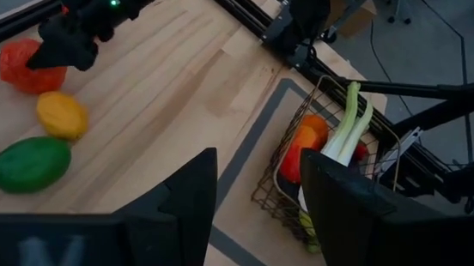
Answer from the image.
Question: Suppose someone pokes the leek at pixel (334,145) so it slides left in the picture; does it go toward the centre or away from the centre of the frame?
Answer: toward the centre

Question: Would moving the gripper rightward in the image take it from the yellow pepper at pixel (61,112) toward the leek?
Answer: yes

